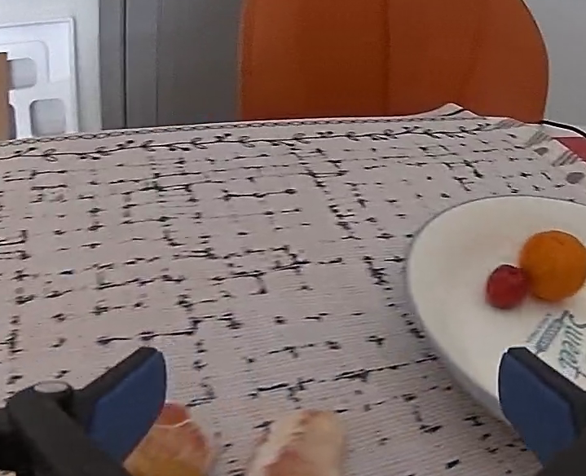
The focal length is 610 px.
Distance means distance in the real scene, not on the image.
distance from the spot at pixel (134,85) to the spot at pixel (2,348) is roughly 1.454 metres
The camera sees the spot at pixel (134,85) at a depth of 1.604 metres.
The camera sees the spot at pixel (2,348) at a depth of 0.262 metres.
